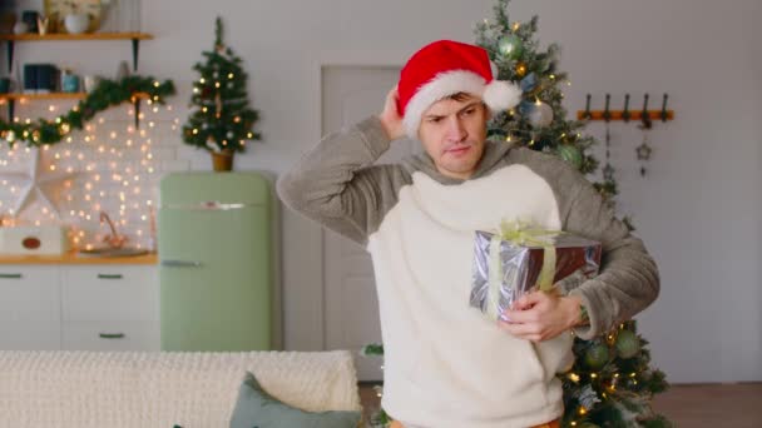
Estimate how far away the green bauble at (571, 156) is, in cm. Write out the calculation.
Opposite edges: (557, 146), (582, 161)
True size: about 9.7 cm
Apparent size = sqrt((582 - 557)^2 + (161 - 146)^2) = 29 px
Focal length: about 840 px
Depth = focal length * true size / apparent size = 840 * 9.7 / 29 = 281.0 cm
